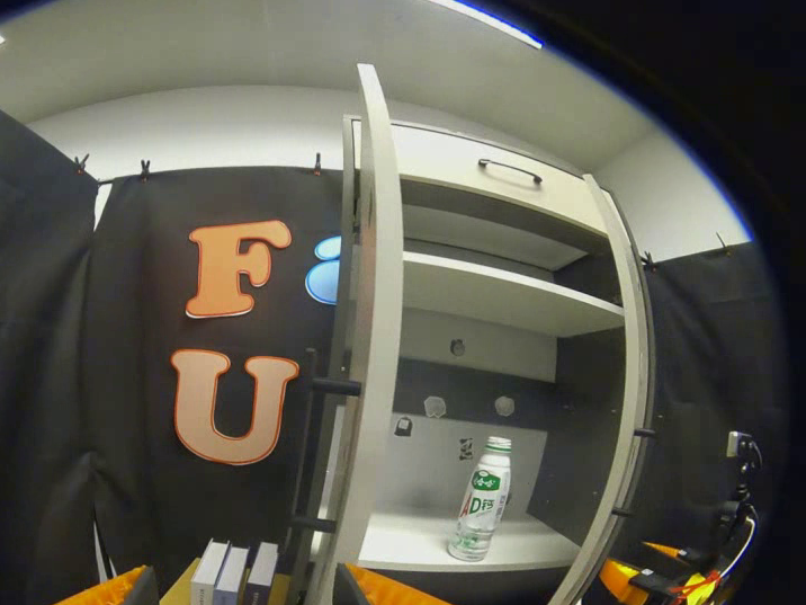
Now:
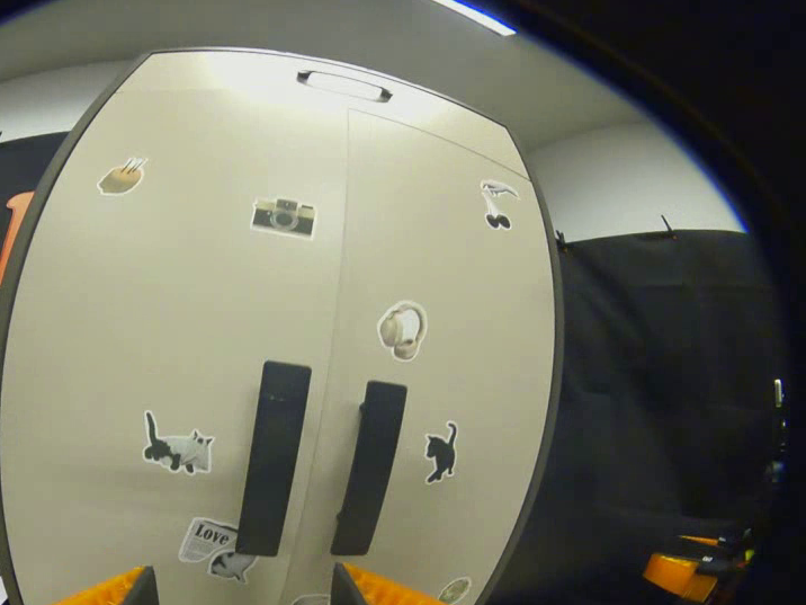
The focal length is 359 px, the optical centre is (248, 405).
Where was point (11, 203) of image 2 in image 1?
[194, 236]
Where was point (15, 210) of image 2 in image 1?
[201, 243]
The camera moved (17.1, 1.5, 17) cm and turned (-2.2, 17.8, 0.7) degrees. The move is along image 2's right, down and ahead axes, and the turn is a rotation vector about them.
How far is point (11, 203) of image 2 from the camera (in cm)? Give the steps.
In image 1: (194, 236)
Lens distortion: too large to triangulate
Depth: about 63.4 cm
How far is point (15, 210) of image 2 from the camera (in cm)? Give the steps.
In image 1: (201, 243)
Lens distortion: too large to triangulate
Depth: about 63.7 cm
